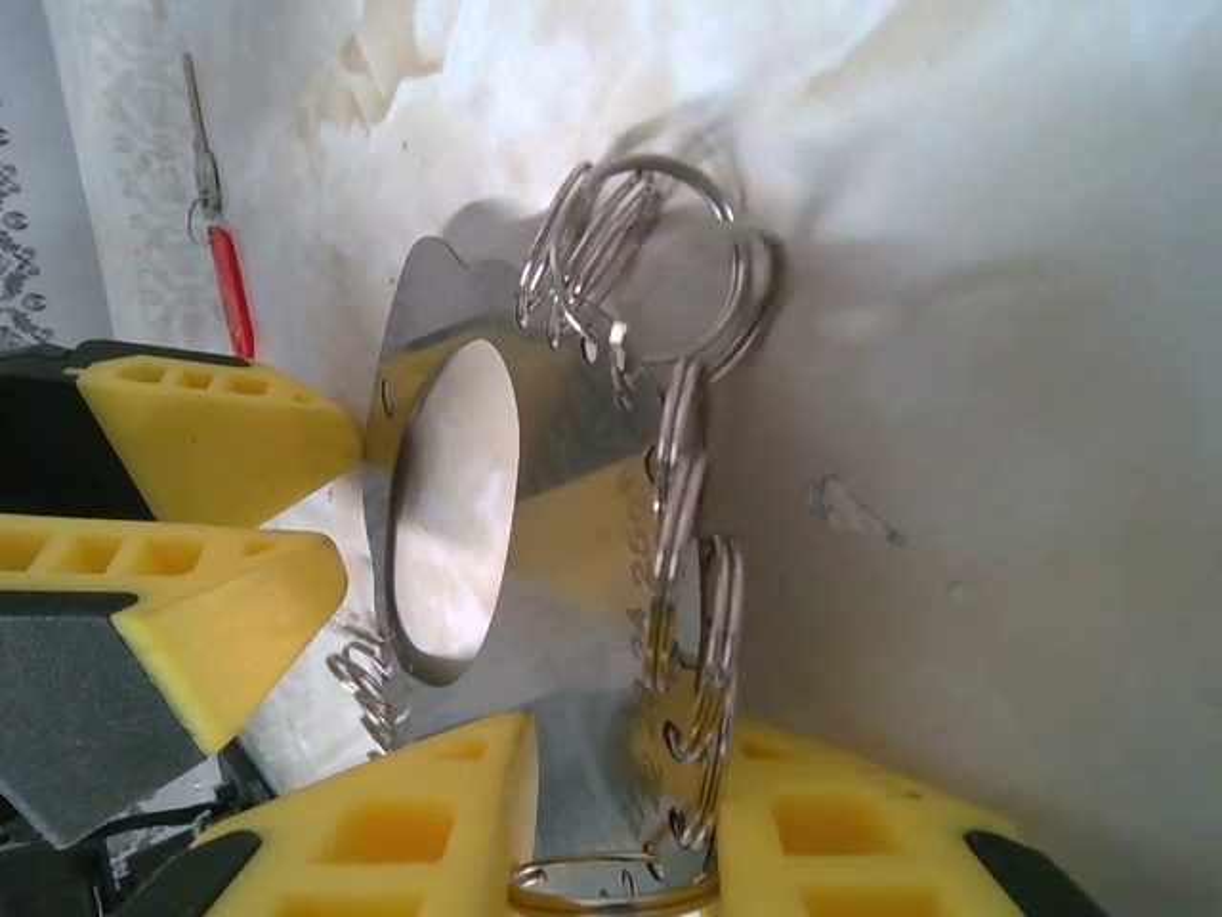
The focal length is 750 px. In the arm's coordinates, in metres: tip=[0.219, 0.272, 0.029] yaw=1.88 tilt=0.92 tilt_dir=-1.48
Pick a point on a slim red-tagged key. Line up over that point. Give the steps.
Slim red-tagged key: at (222, 247)
Going straight down, the gripper lands at: (666, 725)
Offset right in the picture ≈ -0.231 m
Offset up in the picture ≈ 0.062 m
Picture right, in the arm's axes = (cos(yaw), sin(yaw)) = (cos(1.88), sin(1.88)) = (-0.304, 0.953)
Picture up, in the arm's axes = (-sin(yaw), cos(yaw)) = (-0.953, -0.304)
Move = offset right · picture right + offset up · picture up = -0.231 · (-0.304, 0.953) + 0.062 · (-0.953, -0.304) = (0.011, -0.239) m
Goal = tip + move = (0.219, 0.272) + (0.011, -0.239) = (0.230, 0.033) m
Length of the move = √(0.011² + (-0.239)²) = 0.239 m
Lined up to begin with (within 0.02 m)? 0.239 ≥ 0.02, so no
